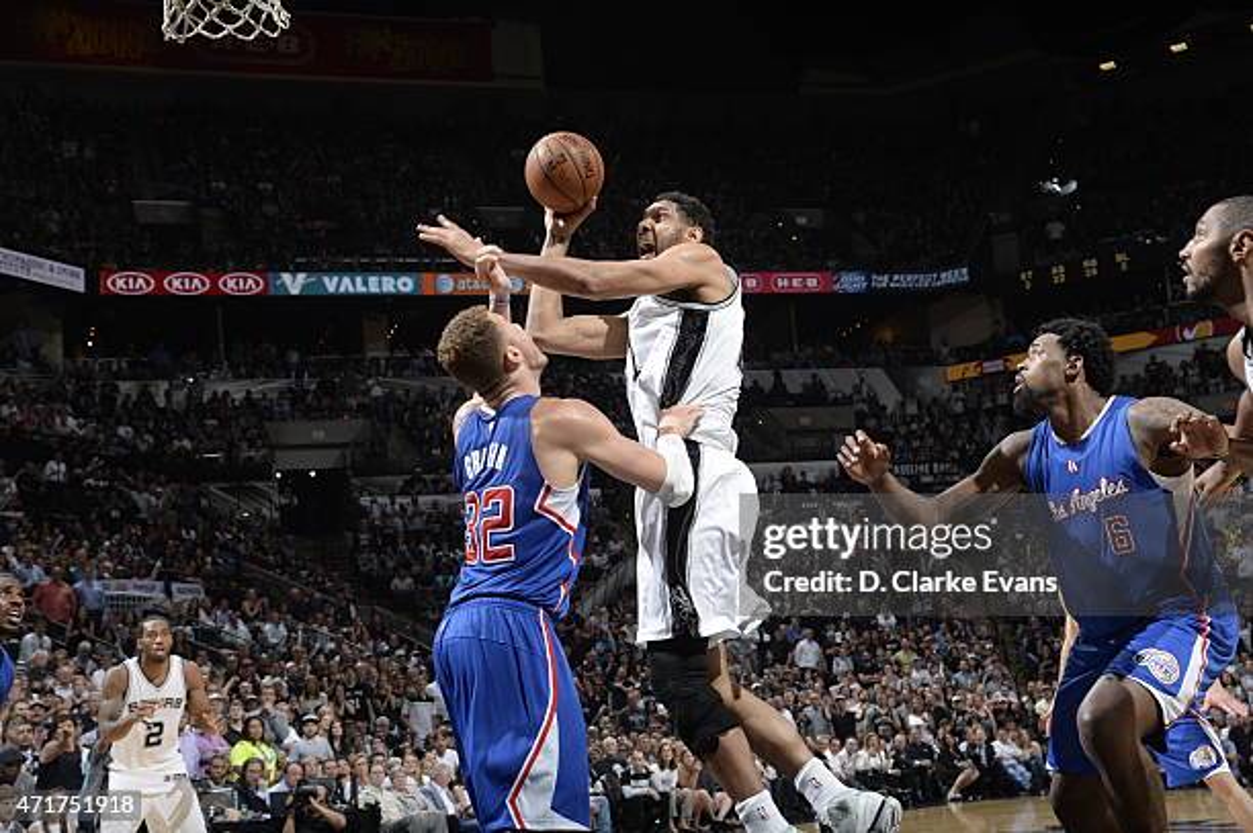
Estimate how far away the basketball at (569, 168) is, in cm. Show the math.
Endpoints: (564, 130), (564, 216)
Actual size ≈ 32.3 cm
Size in pixels = 216 − 130 = 86 px
Focal length ≈ 1470 px
Depth = focal length × actual size / size in pixels = 1470 × 32.3 / 86 = 552.1 cm
